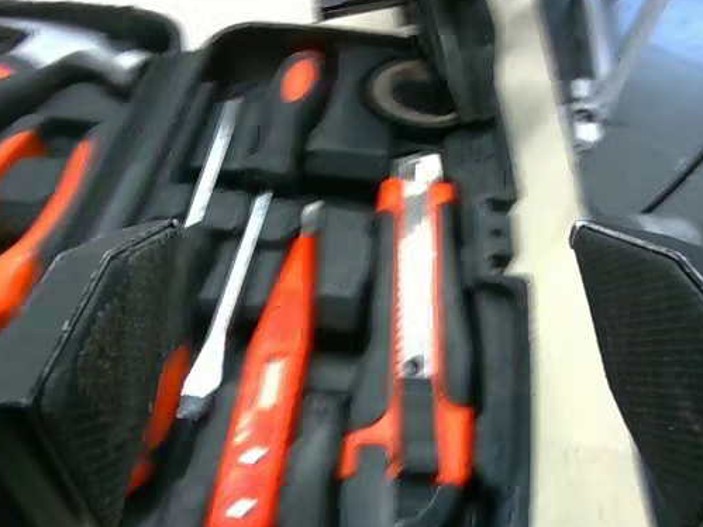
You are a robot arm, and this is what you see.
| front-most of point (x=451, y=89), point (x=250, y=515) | point (x=250, y=515) |
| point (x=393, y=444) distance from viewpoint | 0.146 m |
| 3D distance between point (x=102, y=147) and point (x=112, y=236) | 0.139 m |
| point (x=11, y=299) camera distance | 0.161 m |
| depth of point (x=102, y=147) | 0.203 m |
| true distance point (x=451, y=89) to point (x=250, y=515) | 0.169 m |
